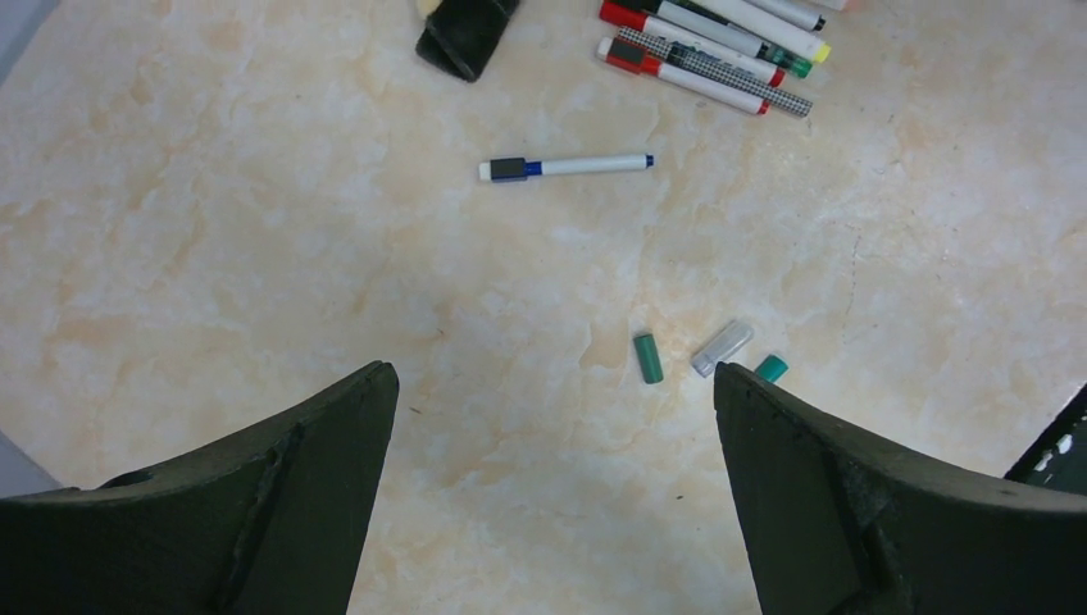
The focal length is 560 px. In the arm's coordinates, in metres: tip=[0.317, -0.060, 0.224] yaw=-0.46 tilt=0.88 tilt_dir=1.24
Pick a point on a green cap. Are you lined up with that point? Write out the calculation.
Green cap: at (650, 358)
Spot straight below the gripper: (602, 337)
Gap right in the picture ≈ 0.031 m
Gap up in the picture ≈ -0.013 m
Picture right, in the arm's axes = (cos(yaw), sin(yaw)) = (cos(-0.46), sin(-0.46)) = (0.896, -0.444)
Picture up, in the arm's axes = (-sin(yaw), cos(yaw)) = (0.444, 0.896)
Move = gap right × picture right + gap up × picture up = 0.031 × (0.896, -0.444) + (-0.013) × (0.444, 0.896) = (0.022, -0.025) m
New position = tip + move = (0.317, -0.060) + (0.022, -0.025) = (0.339, -0.085) m
Length of the move = √(0.022² + (-0.025)²) = 0.033 m
Lined up (within 0.02 m)? 0.033 ≥ 0.02, so no
